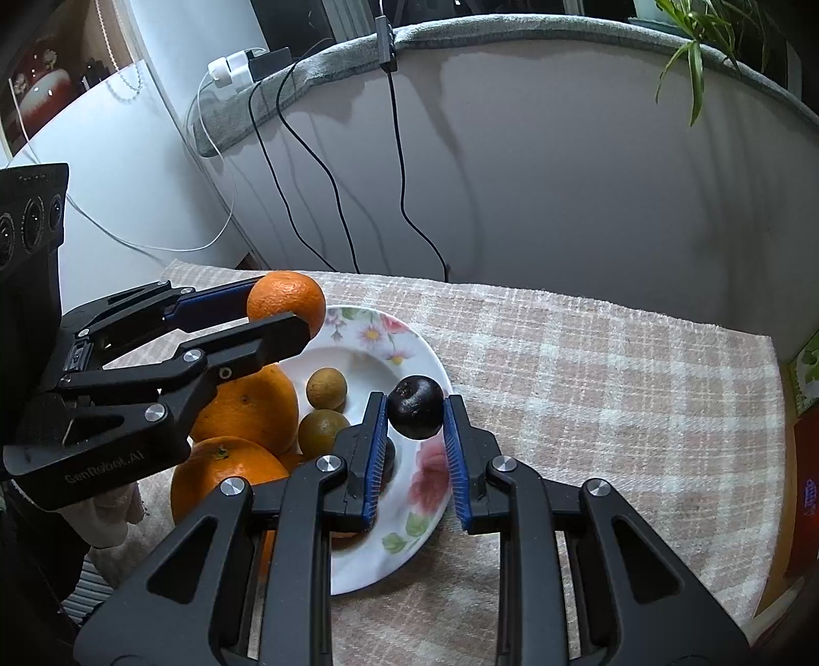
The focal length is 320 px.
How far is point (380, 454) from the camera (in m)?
0.095
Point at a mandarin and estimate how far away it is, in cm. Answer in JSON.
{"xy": [287, 300], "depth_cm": 12.4}
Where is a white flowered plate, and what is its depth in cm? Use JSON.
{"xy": [410, 338], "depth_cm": 18.0}
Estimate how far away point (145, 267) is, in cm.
41.0
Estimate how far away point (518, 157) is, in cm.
29.9
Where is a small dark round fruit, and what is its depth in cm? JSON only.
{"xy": [416, 408], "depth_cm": 11.7}
